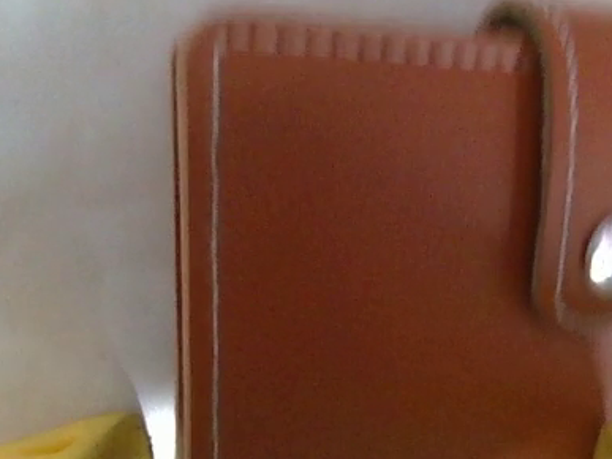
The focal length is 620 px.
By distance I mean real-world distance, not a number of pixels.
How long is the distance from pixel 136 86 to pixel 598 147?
58mm

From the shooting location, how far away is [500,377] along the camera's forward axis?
0.269ft

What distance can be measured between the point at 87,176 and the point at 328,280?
34mm

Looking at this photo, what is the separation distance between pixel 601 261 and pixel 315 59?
1.74 inches

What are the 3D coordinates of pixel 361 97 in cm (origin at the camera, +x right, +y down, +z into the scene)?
(0.6, -1.5, 6.8)

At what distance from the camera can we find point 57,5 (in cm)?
7.6

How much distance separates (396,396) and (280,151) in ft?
0.115

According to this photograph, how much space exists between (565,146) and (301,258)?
34 mm

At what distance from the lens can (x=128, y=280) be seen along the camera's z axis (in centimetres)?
8.8

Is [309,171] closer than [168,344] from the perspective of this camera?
Yes

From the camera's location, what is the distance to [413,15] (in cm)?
8.5

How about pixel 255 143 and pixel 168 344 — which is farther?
pixel 168 344

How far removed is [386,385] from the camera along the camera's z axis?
0.079 meters

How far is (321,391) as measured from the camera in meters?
0.077

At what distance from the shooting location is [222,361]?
73mm

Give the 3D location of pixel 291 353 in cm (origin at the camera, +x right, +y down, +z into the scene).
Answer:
(-0.2, 1.5, 7.5)

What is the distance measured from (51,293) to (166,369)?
1.9 cm

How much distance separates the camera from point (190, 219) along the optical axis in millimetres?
69

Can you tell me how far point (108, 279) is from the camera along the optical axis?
87mm

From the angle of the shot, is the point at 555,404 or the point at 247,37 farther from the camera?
the point at 555,404

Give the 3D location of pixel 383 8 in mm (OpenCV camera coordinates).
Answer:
(11, -30, 84)
